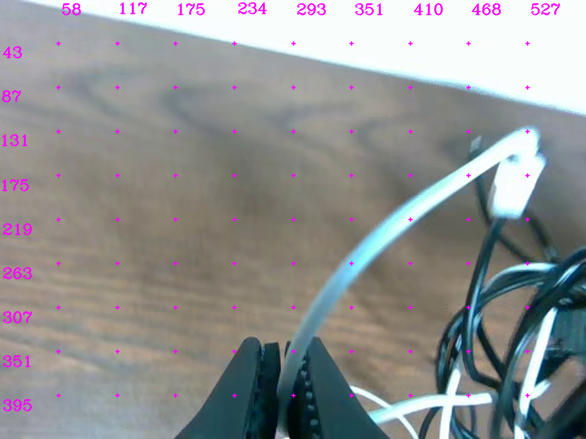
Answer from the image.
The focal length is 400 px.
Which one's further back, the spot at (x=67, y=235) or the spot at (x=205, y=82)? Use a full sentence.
Of the spot at (x=67, y=235) and the spot at (x=205, y=82), the one farther from the camera is the spot at (x=205, y=82).
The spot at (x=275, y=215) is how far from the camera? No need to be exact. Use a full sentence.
The depth of the spot at (x=275, y=215) is 0.37 metres.
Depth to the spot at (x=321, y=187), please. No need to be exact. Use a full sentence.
The camera sees the spot at (x=321, y=187) at a depth of 0.40 metres.
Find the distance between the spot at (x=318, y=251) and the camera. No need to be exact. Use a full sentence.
Along the camera's viewing axis, the spot at (x=318, y=251) is 0.37 metres out.
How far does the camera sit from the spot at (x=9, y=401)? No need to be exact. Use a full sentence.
In camera coordinates, the spot at (x=9, y=401) has a depth of 0.26 metres.
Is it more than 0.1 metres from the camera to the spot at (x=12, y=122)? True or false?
true
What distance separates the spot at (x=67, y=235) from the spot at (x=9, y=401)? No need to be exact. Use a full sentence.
The estimated distance from the spot at (x=9, y=401) to the spot at (x=67, y=235) is 0.12 metres.
